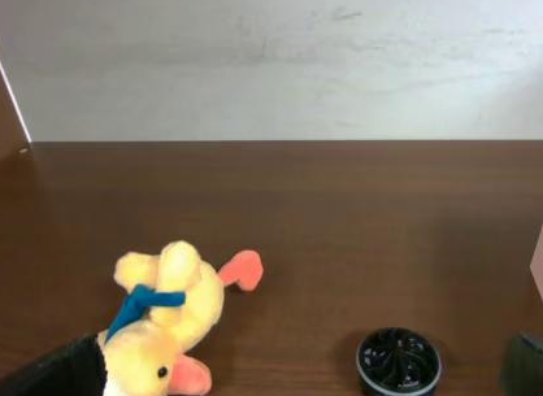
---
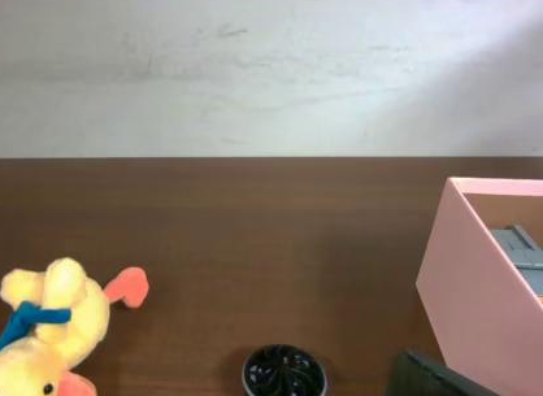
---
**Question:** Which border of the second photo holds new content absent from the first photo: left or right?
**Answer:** Right

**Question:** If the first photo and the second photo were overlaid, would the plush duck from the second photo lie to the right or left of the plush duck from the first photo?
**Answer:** Left

